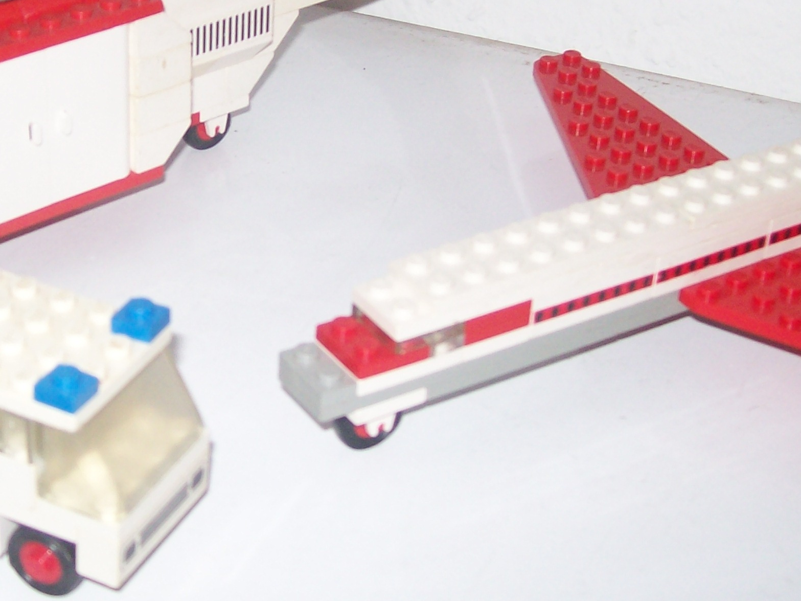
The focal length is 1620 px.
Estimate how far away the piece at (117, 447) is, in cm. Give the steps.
Edge pixels: (39, 493), (195, 406)
Real size ≈ 3.0 cm
Size in the image = √((195 − 39)² + (493 − 406)²) = 179 px
Depth = focal length × real size / size in the image = 1620 × 3.0 / 179 = 27.2 cm
